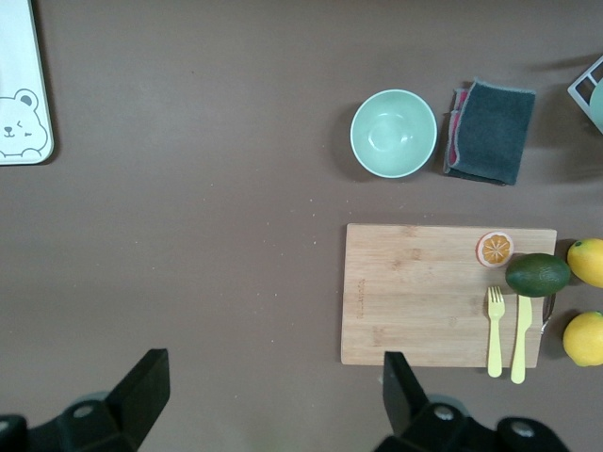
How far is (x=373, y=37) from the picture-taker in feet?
1.75

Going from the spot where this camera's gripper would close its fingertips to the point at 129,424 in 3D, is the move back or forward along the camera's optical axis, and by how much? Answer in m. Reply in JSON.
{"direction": "back", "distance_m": 0.047}

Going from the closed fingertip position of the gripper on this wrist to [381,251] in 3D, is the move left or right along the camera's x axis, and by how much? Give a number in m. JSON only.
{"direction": "right", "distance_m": 0.132}

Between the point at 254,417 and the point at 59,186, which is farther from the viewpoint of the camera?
the point at 254,417

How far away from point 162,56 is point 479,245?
0.56 metres

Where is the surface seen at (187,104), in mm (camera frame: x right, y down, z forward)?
(-176, -188, 553)

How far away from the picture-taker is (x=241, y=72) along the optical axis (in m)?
0.54

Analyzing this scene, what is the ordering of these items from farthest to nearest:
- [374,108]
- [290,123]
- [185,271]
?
1. [185,271]
2. [290,123]
3. [374,108]

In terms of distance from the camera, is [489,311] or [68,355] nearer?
[489,311]

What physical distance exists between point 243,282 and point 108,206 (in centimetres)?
24.9

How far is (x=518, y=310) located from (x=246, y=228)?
0.46 meters

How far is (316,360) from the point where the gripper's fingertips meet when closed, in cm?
49.0

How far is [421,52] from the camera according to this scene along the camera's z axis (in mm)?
534

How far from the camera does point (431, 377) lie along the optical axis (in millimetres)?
623

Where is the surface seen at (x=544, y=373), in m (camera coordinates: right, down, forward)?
(0.412, 0.250, 0.619)

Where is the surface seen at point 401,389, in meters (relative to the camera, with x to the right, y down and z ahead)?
(0.032, 0.053, 0.119)

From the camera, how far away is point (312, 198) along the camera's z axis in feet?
1.89

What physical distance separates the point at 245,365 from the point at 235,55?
50.4 centimetres

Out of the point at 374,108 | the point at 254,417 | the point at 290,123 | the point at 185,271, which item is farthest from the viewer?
the point at 254,417

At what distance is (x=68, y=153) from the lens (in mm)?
570

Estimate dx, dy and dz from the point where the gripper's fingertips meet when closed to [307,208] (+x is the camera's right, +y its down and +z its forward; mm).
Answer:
(17, -90, 414)

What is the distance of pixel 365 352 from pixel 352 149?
33.3cm

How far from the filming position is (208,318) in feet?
2.02

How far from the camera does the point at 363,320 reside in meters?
0.59

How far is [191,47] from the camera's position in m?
0.54

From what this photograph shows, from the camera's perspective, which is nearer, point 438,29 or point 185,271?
point 438,29

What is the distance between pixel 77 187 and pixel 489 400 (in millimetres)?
779
